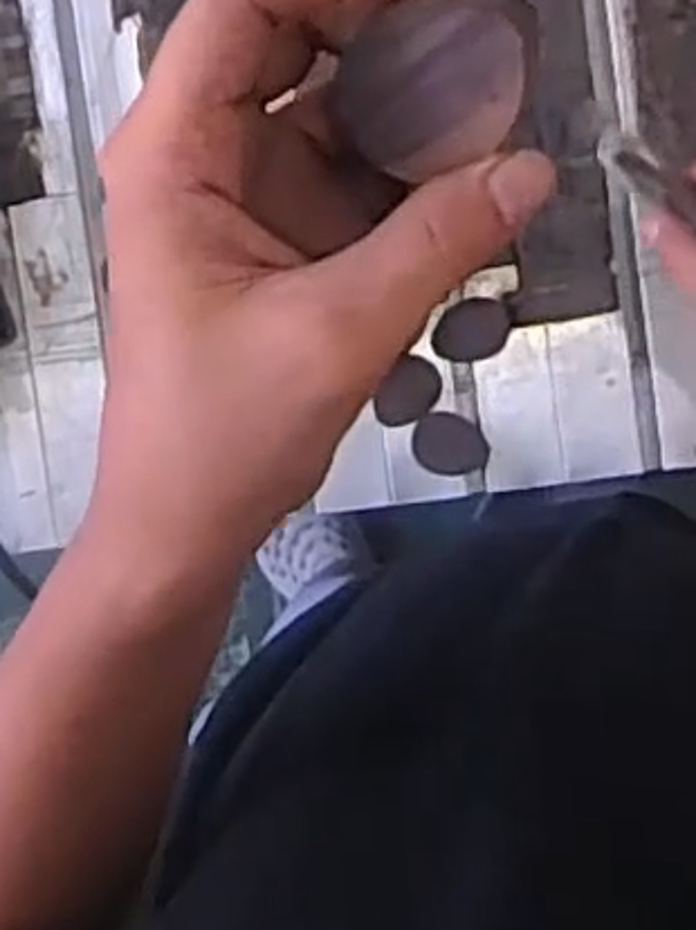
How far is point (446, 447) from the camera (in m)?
0.749
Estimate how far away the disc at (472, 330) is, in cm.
75.0
